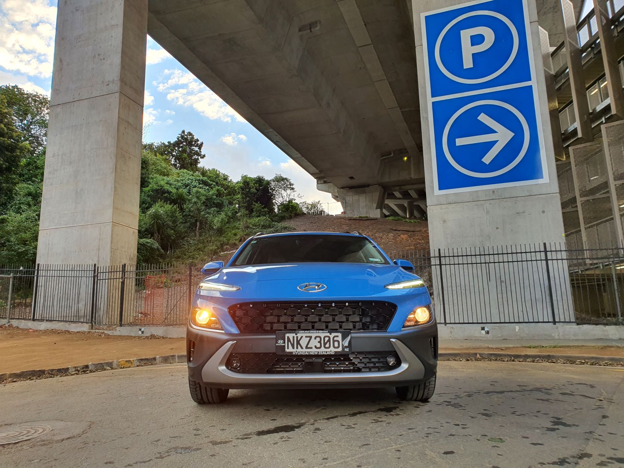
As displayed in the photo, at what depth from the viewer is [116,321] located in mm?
12547

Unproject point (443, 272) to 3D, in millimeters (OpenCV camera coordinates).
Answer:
(3242, 949, 10250)

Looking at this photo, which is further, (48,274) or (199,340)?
(48,274)

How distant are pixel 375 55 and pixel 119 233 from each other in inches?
538

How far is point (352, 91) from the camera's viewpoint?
938 inches

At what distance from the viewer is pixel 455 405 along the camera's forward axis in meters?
3.57

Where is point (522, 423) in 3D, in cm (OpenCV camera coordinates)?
(153, 138, 303)

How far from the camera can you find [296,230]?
29.5 m

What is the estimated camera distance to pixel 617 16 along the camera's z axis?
17.1 meters

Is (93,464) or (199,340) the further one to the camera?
(199,340)

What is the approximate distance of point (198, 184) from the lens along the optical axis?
32812 mm

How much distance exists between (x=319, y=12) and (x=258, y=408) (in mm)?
17158

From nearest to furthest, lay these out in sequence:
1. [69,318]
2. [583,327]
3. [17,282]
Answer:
[583,327] → [69,318] → [17,282]

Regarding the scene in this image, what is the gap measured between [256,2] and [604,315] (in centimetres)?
1751

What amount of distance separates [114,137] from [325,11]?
32.4 ft

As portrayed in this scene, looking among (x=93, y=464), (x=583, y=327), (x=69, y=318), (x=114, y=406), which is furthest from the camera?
(x=69, y=318)

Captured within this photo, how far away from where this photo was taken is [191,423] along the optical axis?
10.3 feet

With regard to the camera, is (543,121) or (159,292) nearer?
(543,121)

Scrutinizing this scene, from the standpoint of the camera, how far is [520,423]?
3039 millimetres

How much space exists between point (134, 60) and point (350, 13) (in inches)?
330

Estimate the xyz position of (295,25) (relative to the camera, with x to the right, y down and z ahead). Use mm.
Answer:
(-712, -8745, 17500)

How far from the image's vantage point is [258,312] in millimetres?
3189

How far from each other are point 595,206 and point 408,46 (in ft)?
35.0
